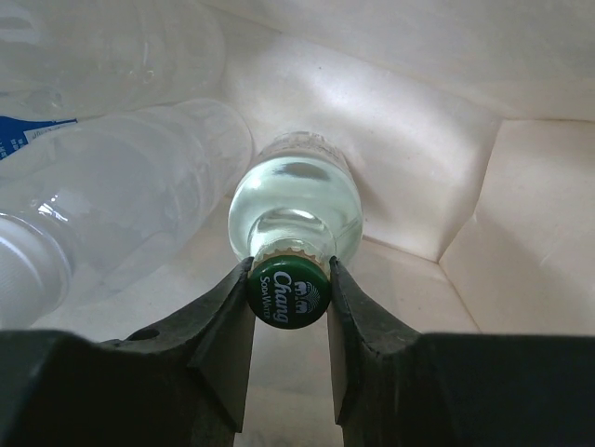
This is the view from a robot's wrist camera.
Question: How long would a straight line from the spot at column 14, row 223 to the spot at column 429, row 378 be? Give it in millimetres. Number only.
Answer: 103

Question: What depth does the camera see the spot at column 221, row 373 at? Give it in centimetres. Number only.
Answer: 6.7

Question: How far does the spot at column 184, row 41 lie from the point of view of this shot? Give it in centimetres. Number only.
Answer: 18.5

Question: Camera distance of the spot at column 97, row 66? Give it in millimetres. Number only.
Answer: 126

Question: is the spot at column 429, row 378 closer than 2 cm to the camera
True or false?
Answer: false

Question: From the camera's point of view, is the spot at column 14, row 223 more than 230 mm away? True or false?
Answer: false

